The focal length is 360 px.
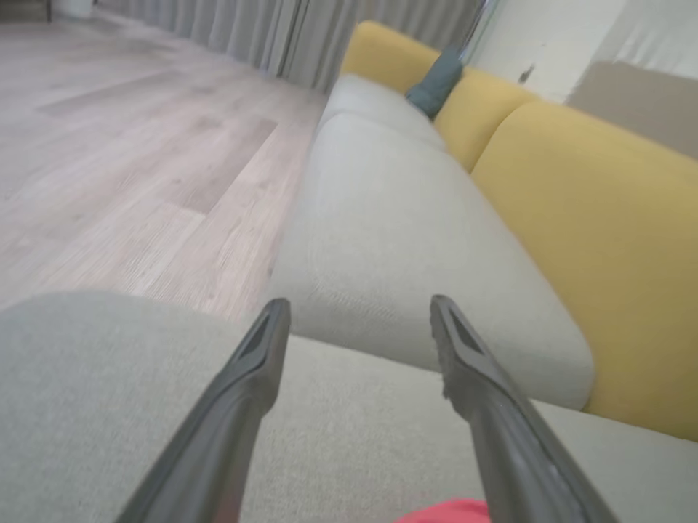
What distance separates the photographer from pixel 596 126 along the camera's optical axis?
938 mm

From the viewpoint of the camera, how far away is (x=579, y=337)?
0.63m

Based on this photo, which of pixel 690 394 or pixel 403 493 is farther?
pixel 690 394

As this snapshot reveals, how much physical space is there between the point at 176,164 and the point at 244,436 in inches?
55.58

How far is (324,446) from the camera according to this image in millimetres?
259

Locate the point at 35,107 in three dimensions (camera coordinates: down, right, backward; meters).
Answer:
(-0.550, -1.113, -1.257)

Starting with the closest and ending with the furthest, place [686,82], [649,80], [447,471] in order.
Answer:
[447,471], [686,82], [649,80]

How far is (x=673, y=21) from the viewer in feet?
4.30

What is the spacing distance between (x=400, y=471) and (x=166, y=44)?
331.2 centimetres

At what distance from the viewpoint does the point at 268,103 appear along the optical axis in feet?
7.84

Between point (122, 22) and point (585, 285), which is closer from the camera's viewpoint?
point (585, 285)

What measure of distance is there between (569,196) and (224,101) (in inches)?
75.18

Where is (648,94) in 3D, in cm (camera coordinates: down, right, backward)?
(-55.5, 98.7, -112.6)

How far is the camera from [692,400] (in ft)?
1.69

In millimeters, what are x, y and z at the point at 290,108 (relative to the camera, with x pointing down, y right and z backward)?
(-1042, -396, -2468)

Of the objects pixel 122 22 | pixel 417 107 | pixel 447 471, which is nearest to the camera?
pixel 447 471

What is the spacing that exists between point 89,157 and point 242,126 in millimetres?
844

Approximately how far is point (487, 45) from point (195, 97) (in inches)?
81.75

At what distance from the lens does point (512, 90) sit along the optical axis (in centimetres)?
149.4

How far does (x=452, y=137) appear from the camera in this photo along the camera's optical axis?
69.20 inches

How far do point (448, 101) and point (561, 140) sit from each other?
46.21 inches

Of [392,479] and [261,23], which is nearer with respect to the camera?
[392,479]

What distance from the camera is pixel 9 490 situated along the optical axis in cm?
18.1
